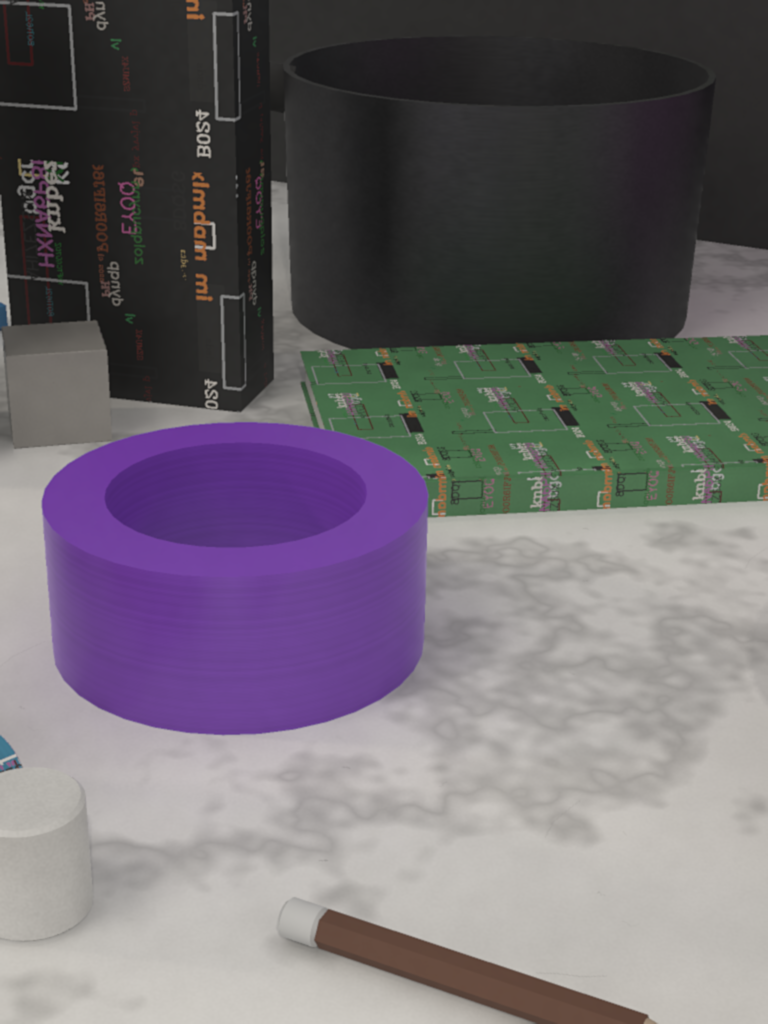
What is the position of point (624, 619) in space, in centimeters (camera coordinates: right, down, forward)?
(7.5, 3.3, 50.9)

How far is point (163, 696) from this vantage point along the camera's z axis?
443mm

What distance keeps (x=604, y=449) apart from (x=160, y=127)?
0.689 ft

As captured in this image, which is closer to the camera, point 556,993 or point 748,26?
point 556,993

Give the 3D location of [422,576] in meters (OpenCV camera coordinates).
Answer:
(0.011, 0.019, 0.474)

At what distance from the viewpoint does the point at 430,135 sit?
68.0 cm

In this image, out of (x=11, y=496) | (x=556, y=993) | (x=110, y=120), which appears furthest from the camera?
(x=110, y=120)

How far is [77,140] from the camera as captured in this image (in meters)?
0.639

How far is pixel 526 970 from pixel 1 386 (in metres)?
0.415

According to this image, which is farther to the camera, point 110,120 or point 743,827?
point 110,120

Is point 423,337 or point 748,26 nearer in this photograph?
point 423,337

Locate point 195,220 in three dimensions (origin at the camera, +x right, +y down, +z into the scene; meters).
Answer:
(-0.074, -0.114, 0.639)

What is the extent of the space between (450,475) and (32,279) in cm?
20.8

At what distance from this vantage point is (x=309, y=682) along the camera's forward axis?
1.456 ft

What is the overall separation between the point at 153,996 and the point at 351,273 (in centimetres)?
43.4

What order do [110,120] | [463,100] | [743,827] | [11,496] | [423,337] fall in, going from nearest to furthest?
[743,827] < [11,496] < [110,120] < [423,337] < [463,100]

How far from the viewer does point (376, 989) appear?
0.353 metres

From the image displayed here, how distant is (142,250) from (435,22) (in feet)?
1.236

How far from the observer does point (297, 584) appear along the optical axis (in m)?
0.430

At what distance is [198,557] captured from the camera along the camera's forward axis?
0.435 metres

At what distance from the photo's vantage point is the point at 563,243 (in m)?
0.698

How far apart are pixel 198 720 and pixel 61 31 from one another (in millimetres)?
308

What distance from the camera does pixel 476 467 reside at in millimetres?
581
